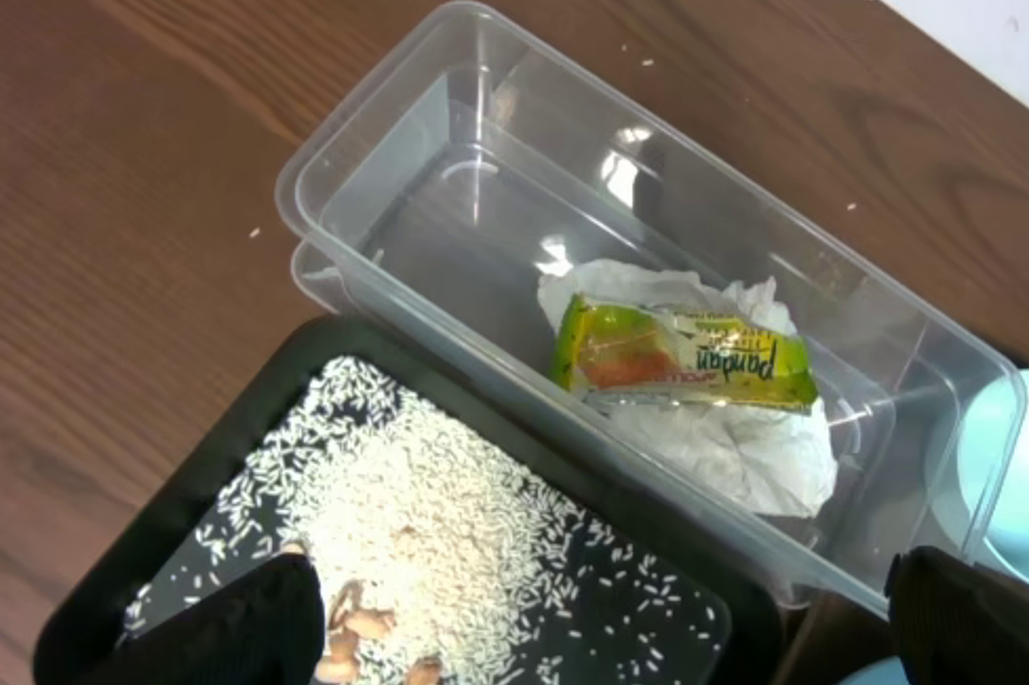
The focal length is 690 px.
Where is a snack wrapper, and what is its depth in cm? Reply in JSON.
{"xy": [684, 359], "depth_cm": 34.8}
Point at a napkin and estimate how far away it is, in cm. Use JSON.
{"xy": [743, 439], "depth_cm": 35.5}
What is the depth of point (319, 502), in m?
0.330
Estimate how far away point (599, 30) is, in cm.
44.4
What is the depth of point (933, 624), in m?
0.082
